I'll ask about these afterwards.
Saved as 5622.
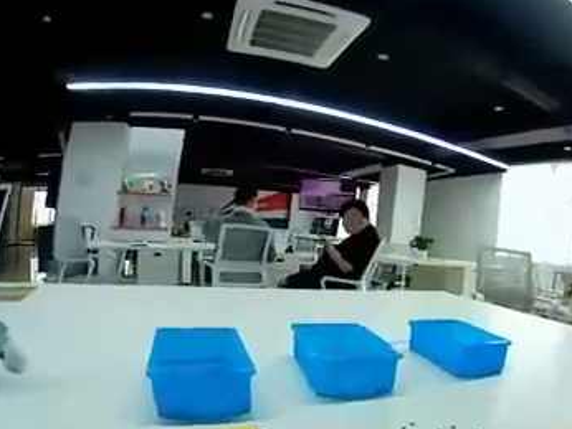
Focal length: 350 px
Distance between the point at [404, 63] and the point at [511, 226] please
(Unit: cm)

310 cm

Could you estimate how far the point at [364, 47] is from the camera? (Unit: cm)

269 cm

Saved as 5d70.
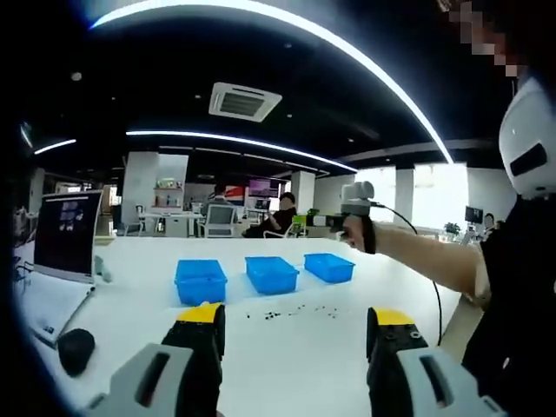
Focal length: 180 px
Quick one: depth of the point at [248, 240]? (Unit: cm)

116 cm

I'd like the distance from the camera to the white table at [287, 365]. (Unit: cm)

20 cm

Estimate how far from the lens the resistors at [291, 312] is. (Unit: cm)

36 cm

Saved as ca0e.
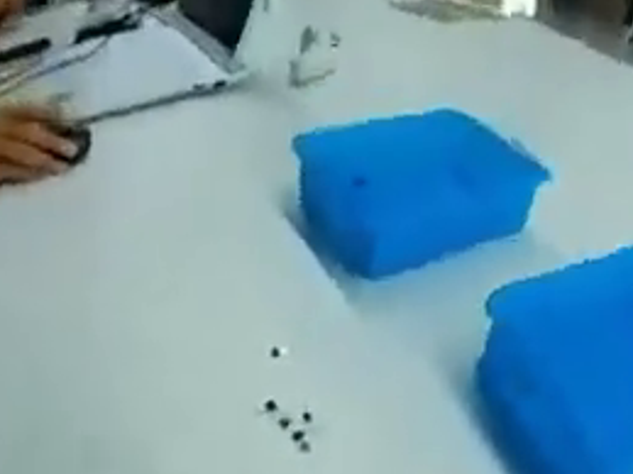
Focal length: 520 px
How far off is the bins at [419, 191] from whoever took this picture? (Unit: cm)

34 cm

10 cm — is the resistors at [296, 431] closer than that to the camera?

no

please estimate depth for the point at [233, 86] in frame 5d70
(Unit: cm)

169 cm

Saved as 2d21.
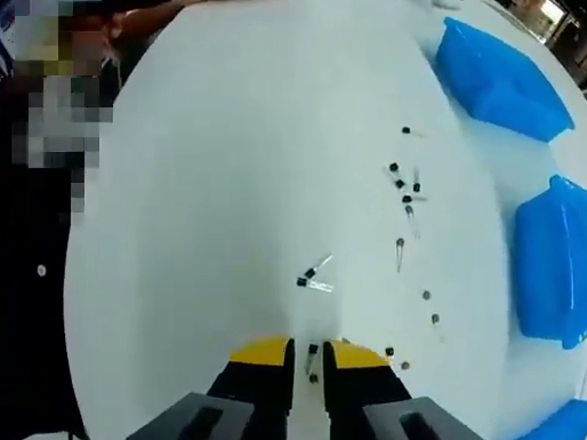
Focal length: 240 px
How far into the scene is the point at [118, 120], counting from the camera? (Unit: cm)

18 cm

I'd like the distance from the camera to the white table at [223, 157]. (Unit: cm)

16 cm

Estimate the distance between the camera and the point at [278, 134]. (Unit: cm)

16 cm

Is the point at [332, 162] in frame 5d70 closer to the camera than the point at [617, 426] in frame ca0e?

no

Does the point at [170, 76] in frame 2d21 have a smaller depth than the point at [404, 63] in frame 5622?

yes

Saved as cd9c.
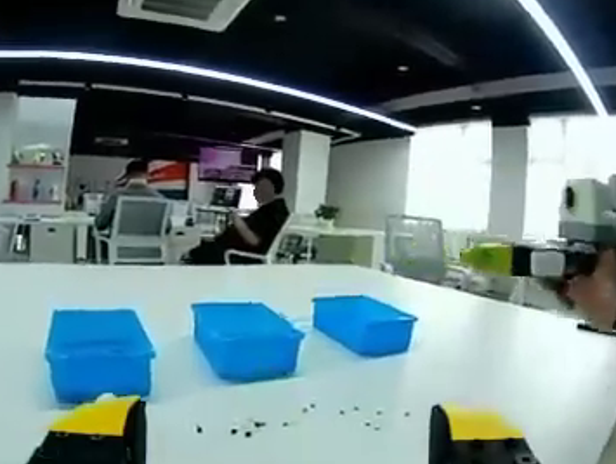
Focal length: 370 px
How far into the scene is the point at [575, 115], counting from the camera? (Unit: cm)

348 cm

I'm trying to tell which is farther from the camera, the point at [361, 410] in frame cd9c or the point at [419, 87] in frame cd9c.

the point at [419, 87] in frame cd9c

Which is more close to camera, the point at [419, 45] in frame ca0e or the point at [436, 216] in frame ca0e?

the point at [436, 216] in frame ca0e

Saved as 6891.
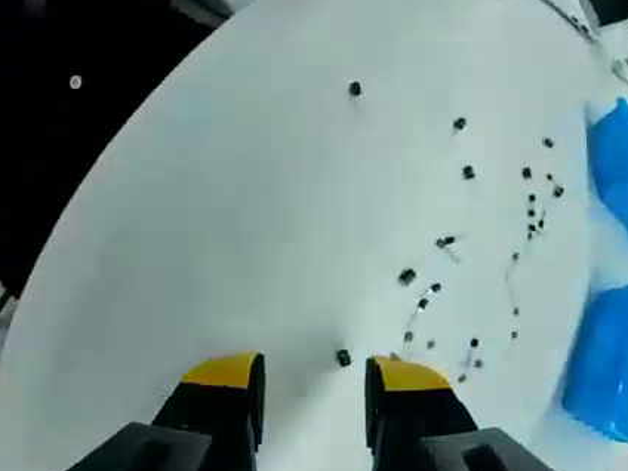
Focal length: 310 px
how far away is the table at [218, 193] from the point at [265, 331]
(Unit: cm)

8 cm

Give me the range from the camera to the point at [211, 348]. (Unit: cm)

15 cm

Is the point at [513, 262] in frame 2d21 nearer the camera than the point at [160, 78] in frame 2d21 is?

yes

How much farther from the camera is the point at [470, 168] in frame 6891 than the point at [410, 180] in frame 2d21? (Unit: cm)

4 cm

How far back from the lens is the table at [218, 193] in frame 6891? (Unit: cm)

16 cm

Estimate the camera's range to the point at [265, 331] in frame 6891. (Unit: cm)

15 cm

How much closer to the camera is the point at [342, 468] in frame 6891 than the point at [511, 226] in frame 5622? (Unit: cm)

415 cm

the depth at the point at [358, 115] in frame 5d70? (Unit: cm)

244 cm

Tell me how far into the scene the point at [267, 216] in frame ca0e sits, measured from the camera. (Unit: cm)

40 cm

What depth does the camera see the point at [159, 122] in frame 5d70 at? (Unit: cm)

239 cm

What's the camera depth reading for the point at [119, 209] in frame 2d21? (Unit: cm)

15 cm

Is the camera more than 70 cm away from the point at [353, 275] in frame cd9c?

yes

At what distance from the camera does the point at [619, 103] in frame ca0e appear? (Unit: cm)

66 cm

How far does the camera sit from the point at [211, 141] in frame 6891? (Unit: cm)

17 cm

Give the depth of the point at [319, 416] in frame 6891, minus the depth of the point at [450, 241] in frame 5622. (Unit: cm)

-464 cm

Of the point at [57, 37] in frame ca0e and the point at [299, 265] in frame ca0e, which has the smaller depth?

the point at [299, 265] in frame ca0e

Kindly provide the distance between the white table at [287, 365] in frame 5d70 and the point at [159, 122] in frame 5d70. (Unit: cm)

396 cm

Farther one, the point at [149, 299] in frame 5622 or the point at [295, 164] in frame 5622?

the point at [295, 164] in frame 5622

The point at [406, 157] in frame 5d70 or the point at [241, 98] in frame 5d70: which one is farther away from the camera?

the point at [406, 157] in frame 5d70

